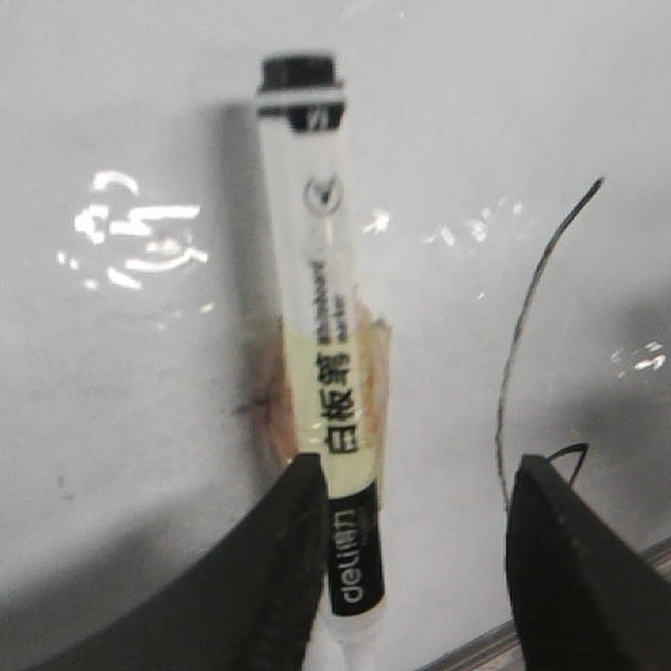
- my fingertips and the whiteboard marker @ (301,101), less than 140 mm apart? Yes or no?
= Yes
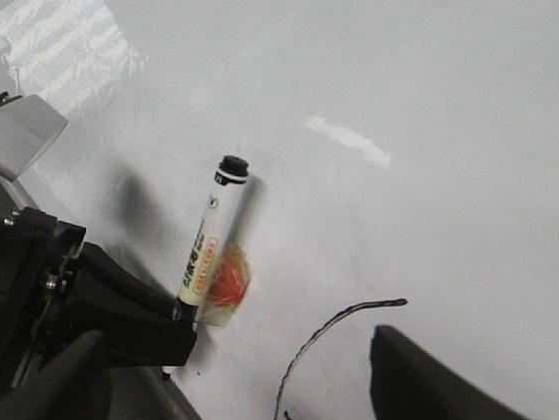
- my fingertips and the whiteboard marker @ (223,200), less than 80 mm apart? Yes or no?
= No
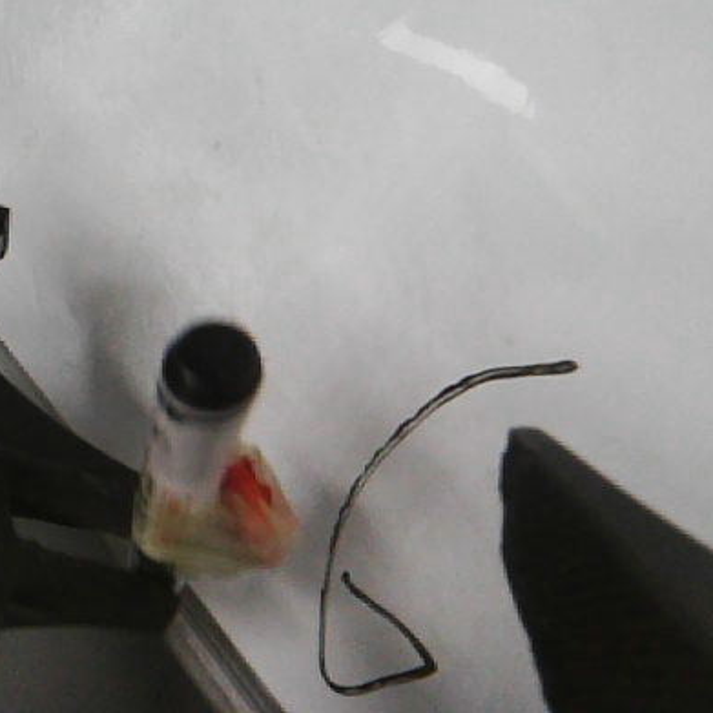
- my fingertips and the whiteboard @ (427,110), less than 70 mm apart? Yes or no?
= No
